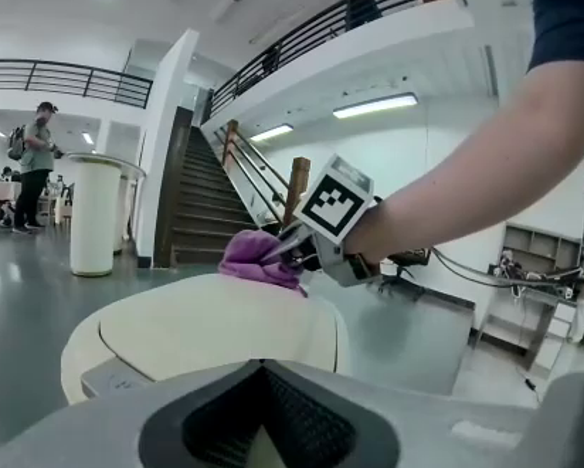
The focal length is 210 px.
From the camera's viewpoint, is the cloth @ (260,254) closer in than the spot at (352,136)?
Yes.

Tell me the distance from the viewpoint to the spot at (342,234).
Approx. 24.1 centimeters.

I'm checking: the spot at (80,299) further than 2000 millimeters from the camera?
No.

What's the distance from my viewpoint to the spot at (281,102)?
Approx. 315.8 centimeters.

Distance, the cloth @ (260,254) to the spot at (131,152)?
Approx. 625.7 centimeters.

